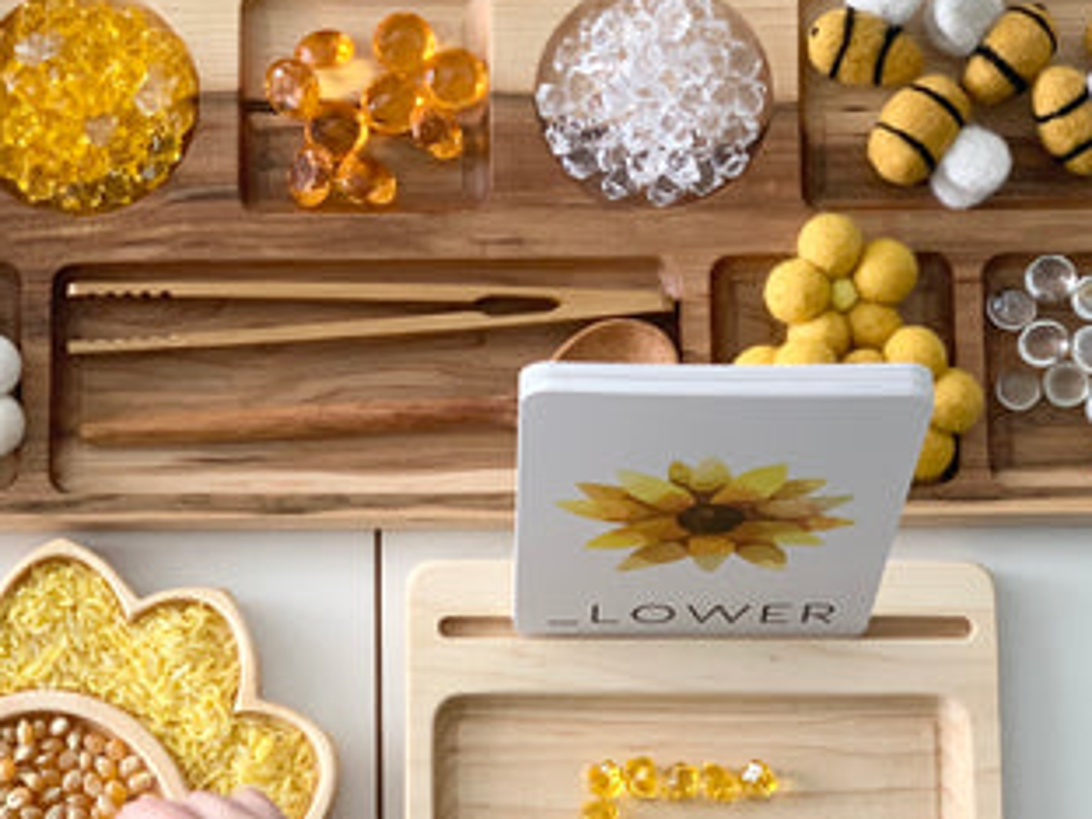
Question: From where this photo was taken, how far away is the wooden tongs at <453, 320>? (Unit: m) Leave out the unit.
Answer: 0.888

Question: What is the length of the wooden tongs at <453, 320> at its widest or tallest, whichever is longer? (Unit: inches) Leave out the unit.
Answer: 7.4

